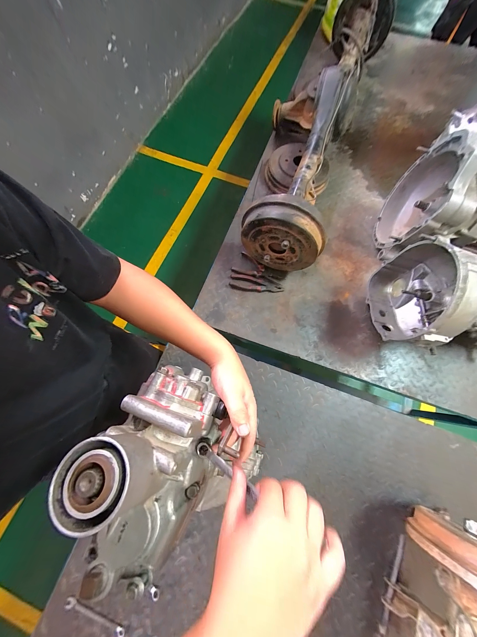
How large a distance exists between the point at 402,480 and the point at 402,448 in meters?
0.083

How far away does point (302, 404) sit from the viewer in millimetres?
656

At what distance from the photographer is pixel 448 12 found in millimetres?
1119

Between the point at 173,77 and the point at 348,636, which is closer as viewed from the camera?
the point at 348,636

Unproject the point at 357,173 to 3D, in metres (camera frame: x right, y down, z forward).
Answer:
(0.514, -0.623, 0.927)

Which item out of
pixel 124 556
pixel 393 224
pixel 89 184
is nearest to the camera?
pixel 124 556

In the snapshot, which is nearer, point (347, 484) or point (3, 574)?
point (347, 484)

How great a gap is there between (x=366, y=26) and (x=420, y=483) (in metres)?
1.672

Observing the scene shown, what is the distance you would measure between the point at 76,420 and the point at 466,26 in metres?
2.516

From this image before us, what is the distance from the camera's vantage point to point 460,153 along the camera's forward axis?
21.69 inches

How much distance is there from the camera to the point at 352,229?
2.802 feet

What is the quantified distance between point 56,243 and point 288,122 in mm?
1086

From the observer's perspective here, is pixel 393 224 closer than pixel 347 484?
No

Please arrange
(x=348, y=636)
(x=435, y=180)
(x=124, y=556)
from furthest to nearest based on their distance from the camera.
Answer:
(x=435, y=180), (x=348, y=636), (x=124, y=556)

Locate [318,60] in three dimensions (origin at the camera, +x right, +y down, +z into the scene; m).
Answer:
(0.415, -1.334, 1.116)

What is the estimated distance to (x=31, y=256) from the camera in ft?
0.722

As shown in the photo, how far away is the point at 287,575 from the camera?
183 millimetres

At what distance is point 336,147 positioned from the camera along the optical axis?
3.092ft

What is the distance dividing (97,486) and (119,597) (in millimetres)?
691

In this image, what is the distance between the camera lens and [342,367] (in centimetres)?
69.1

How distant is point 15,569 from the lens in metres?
1.134

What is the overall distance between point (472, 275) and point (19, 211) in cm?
75.4

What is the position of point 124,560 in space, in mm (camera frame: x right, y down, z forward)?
(-111, 236, 210)
